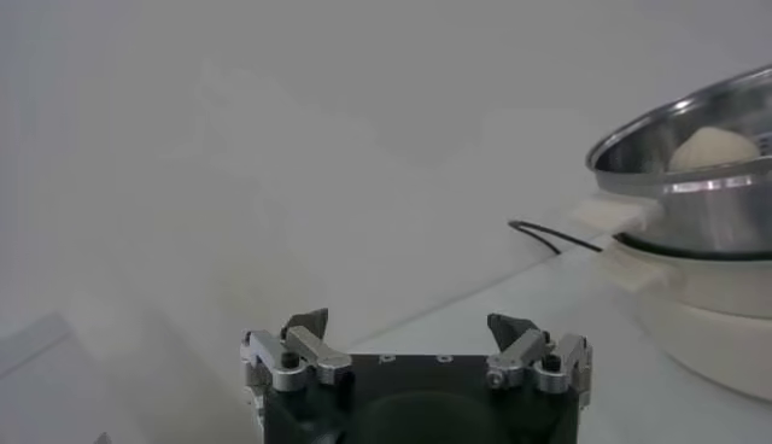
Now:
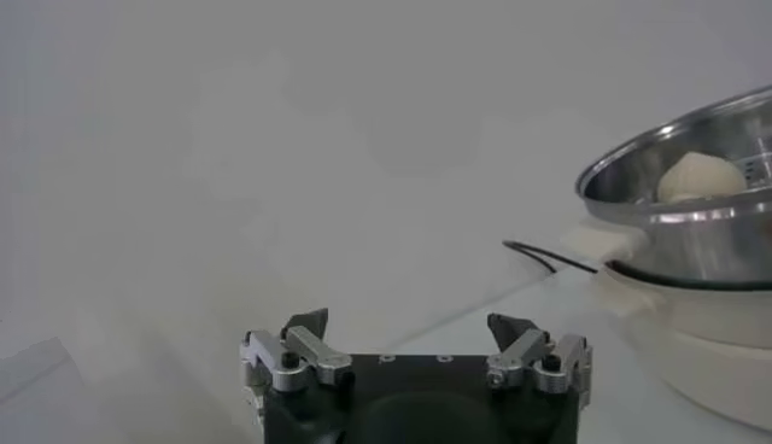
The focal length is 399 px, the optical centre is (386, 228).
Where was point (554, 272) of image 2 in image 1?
[558, 253]
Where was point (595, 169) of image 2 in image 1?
[607, 143]
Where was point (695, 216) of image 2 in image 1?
[710, 185]
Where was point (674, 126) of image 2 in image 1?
[690, 100]
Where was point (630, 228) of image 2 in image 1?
[643, 199]
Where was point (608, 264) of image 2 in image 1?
[618, 239]
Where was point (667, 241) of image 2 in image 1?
[681, 212]
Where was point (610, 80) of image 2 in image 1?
[621, 58]
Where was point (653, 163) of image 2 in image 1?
[666, 139]
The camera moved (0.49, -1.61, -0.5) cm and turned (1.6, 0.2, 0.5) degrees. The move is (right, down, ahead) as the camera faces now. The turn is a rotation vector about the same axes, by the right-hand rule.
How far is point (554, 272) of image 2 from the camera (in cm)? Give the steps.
Same point in image 1: (558, 253)
Lens distortion: small
Without the rotation = (558, 253) rotated by (-1.6, -0.2, -0.5) degrees = (557, 263)
Shift in y = 263 - 272 = -9 px, too small to triangulate
Depth ≈ 71.0 cm
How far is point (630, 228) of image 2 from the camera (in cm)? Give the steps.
Same point in image 1: (643, 199)
Lens distortion: small
Without the rotation = (643, 199) rotated by (-1.6, -0.2, -0.5) degrees = (640, 208)
Shift in y = 208 - 228 = -20 px
Pixels from centre = 208 - 228 = -20 px
Depth = (focal length * move down - pixels from centre * move ahead) / shift = (399 * (-1.61) - (-20) * (-0.5)) / (-20) = (-642.39 - 10) / (-20) = -652.39 / (-20) = 32.6 cm
